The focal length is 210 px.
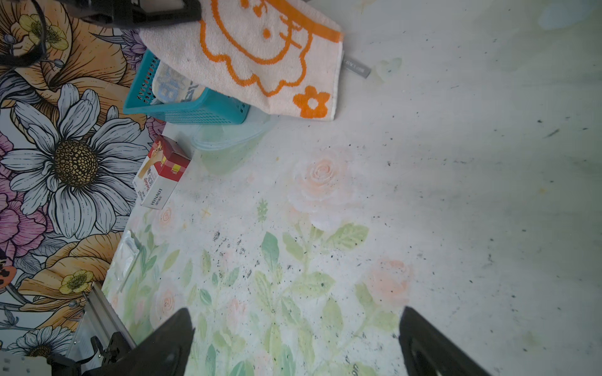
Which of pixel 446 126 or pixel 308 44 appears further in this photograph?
pixel 308 44

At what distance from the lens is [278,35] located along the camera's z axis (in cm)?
27.5

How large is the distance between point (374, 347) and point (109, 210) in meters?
0.701

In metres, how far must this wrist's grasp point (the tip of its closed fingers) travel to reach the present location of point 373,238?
0.172

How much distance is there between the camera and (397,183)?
0.793 feet

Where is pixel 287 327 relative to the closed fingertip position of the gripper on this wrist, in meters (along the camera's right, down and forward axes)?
(-0.008, 0.101, 0.171)

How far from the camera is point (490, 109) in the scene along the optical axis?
0.214m

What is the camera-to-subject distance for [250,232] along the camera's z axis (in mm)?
337

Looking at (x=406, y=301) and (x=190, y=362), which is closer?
(x=406, y=301)

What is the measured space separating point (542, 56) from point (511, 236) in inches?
6.61

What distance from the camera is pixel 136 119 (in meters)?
0.590

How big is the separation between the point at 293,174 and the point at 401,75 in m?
0.189

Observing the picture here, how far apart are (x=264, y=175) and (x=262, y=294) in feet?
0.562

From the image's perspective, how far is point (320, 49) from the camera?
11.65 inches

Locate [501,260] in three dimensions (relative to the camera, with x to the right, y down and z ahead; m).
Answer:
(0.179, 0.050, 0.182)

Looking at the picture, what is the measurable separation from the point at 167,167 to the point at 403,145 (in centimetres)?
45.4

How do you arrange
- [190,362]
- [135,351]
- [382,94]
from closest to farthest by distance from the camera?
1. [135,351]
2. [382,94]
3. [190,362]

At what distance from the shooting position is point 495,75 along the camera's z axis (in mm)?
220

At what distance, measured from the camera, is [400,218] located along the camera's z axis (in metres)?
0.231

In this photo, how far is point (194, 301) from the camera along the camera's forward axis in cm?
36.1

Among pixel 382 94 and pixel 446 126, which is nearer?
pixel 446 126

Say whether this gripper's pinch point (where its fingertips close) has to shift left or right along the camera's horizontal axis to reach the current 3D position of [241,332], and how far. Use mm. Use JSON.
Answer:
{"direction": "left", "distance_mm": 75}

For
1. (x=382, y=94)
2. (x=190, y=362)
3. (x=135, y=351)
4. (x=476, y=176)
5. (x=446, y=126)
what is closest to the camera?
(x=135, y=351)

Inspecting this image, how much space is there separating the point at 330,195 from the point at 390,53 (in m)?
0.203

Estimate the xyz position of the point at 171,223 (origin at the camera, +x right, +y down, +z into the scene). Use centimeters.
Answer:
(-27.0, 5.0, 45.9)

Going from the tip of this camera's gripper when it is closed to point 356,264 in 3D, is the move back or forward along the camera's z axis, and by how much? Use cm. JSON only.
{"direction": "forward", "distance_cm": 14.8}

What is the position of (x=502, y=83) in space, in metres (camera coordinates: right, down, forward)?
(0.211, -0.110, 0.214)
